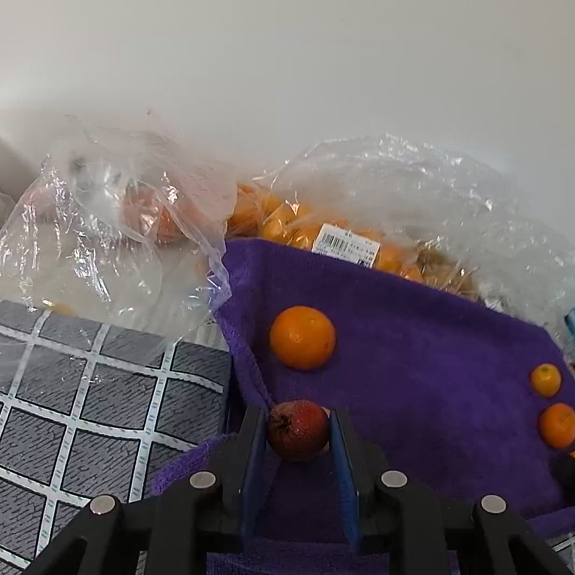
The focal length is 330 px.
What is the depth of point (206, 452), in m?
0.113
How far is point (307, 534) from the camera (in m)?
0.131
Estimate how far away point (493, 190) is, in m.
0.334
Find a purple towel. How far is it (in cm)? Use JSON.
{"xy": [429, 370], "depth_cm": 23.8}
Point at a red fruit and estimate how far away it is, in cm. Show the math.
Pixel: (296, 424)
Opposite edges: (298, 400), (298, 460)
Span in pixels = 460 - 400 = 60 px
Actual span ≈ 2.1 cm
Distance from the camera = focal length × actual span / span in pixels = 330 × 2.1 / 60 = 11.6 cm
